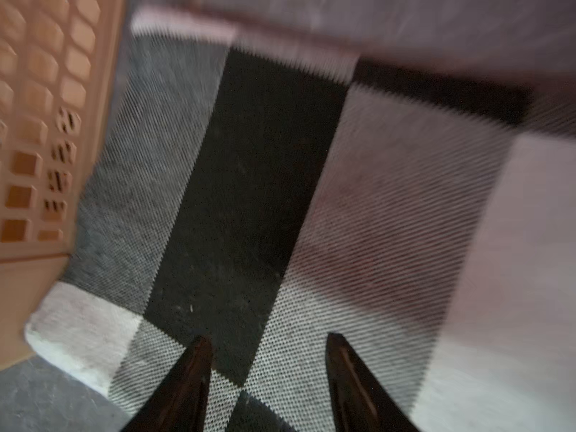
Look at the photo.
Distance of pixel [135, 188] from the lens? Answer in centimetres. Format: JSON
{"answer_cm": 16.1}
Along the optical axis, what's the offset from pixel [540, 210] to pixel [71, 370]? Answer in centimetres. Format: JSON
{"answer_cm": 2.3}
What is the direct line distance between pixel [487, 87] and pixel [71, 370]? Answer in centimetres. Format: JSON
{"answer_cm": 29.8}
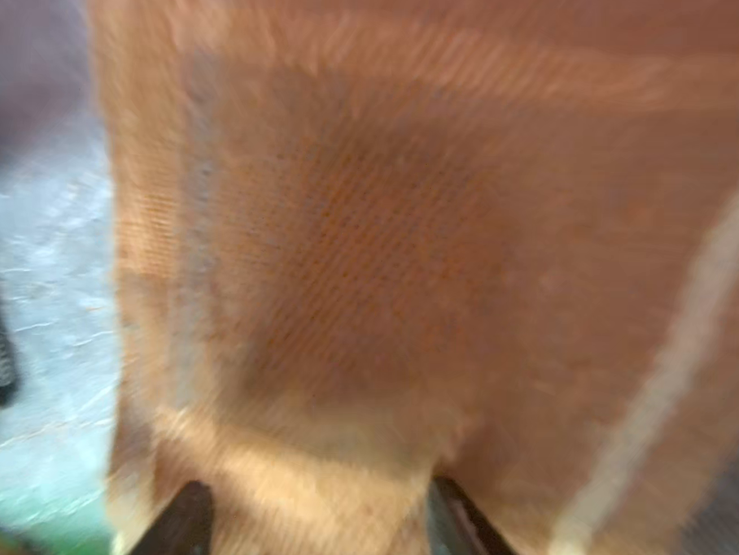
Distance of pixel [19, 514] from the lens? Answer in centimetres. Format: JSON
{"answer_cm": 13.6}
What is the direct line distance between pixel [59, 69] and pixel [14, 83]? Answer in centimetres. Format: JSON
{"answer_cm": 1.7}
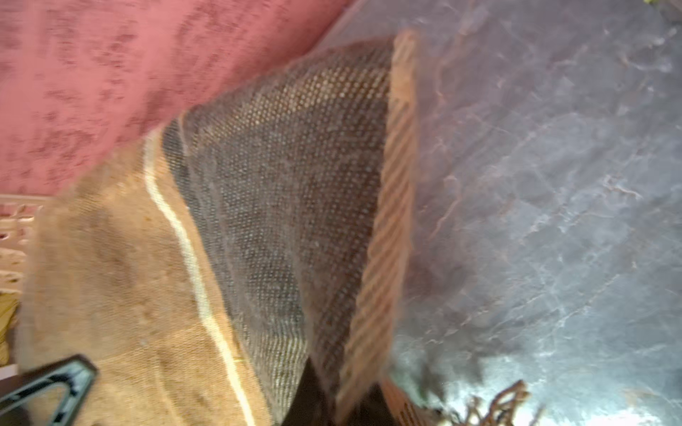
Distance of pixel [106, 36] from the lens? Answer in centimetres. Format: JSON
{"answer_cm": 27.6}
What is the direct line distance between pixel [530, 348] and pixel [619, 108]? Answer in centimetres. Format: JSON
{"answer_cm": 19.5}
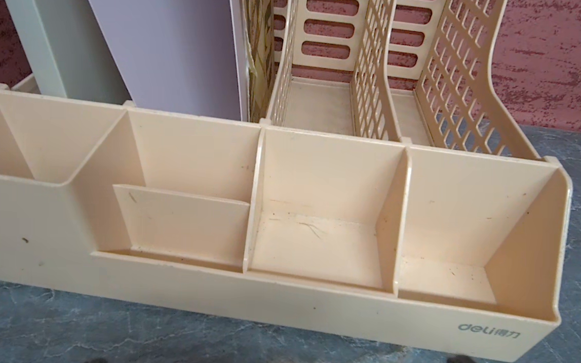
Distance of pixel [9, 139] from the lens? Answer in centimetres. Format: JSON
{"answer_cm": 20.4}
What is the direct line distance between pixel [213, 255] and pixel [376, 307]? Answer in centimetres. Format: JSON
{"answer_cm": 10.1}
